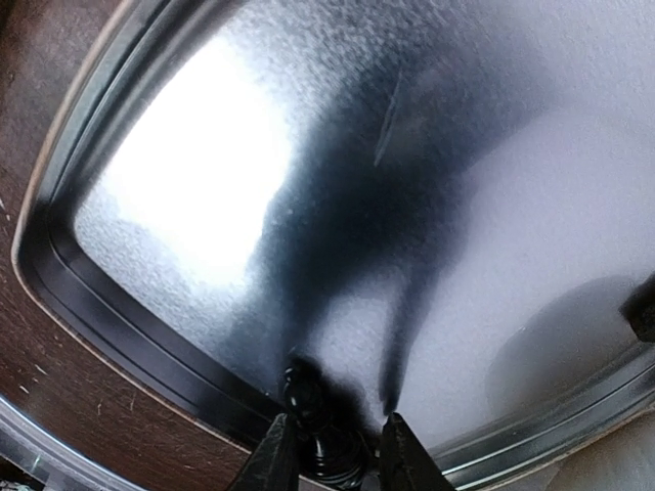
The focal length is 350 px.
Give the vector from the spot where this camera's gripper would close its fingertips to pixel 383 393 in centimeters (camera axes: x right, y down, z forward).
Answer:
(1.3, -1.2, 0.0)

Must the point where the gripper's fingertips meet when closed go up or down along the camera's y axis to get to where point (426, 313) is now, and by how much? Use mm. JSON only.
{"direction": "up", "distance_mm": 39}

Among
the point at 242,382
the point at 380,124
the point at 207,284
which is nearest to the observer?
the point at 380,124

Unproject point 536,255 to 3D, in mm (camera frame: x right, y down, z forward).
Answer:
(42, 3, 64)

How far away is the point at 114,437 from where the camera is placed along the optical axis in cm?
13.9

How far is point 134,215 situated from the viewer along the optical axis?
2.48 inches

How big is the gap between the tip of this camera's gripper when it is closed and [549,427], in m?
0.080

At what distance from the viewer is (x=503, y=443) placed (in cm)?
10.5

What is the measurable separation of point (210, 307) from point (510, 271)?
6.7 cm

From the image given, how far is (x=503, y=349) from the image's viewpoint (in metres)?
0.081

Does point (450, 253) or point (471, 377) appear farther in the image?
point (471, 377)

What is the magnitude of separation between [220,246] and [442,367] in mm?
63

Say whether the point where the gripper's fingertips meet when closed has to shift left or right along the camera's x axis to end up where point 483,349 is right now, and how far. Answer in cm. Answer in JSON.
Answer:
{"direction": "right", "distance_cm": 3.7}

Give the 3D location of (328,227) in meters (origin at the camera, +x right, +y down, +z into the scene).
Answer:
(-0.001, -0.003, 0.063)

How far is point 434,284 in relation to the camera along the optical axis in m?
0.069

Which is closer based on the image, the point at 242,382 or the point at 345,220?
the point at 345,220

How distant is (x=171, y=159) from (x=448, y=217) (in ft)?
0.167

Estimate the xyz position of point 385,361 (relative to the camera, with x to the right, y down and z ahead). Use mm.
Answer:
(13, 30, 84)

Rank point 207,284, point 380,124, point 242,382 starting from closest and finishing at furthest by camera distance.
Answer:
point 380,124 < point 207,284 < point 242,382

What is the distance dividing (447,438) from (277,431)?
0.225 feet

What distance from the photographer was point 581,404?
9.4 cm

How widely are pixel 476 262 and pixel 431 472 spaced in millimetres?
45

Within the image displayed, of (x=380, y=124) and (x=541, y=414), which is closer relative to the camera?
(x=380, y=124)

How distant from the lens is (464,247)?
0.208 feet

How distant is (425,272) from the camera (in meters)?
0.067

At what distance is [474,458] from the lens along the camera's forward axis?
4.27 inches

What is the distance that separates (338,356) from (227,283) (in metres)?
0.033
